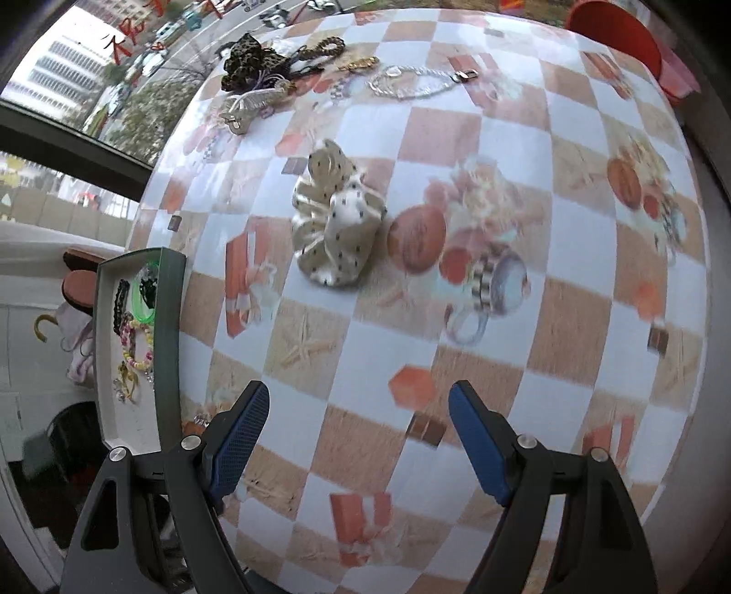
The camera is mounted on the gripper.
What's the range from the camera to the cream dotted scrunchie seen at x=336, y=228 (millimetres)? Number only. 174
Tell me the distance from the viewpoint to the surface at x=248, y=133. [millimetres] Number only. 262
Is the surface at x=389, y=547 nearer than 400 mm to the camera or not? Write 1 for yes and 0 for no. 1
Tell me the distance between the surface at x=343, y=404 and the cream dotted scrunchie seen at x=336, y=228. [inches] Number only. 4.9
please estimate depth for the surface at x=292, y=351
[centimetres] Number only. 21.7
